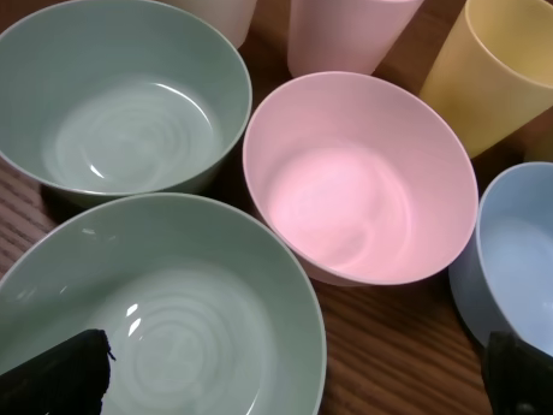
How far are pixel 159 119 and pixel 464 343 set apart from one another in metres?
0.22

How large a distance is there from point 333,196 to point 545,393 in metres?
0.17

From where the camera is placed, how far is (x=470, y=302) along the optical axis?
19.1cm

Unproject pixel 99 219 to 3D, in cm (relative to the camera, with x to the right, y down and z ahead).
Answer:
(-7.1, 0.5, 16.0)

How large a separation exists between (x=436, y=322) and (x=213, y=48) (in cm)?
19.6

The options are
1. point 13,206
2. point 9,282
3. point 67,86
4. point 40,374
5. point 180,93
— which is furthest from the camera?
point 180,93

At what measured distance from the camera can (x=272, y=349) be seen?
0.18 m

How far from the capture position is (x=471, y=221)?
0.18 meters

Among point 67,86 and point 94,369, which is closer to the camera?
point 94,369

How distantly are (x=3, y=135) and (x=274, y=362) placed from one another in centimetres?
15.9

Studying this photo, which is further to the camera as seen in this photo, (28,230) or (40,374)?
(28,230)

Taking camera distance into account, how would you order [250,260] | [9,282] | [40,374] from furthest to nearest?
[250,260] → [9,282] → [40,374]

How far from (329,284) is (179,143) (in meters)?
0.12

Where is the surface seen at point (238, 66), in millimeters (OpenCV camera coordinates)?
(-20, -75, 210)

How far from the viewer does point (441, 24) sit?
0.33 meters

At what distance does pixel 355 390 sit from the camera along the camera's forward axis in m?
0.19

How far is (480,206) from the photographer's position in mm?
186

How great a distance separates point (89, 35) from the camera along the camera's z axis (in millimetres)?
220

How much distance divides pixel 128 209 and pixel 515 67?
0.24m

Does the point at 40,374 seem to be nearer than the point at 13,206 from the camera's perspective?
Yes

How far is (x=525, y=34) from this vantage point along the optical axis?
22.5 cm

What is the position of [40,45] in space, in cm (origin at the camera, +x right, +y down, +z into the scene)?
(-12.0, -8.2, 20.5)

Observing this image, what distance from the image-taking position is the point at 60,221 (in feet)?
0.66
